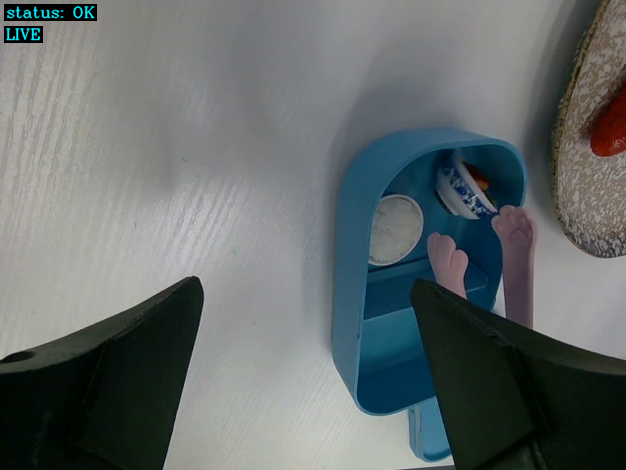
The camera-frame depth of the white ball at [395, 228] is 20.7 cm.
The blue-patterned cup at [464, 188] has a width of 2.1 cm.
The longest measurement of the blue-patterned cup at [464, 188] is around 3.6 cm.
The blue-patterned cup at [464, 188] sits 21.0 cm from the camera.
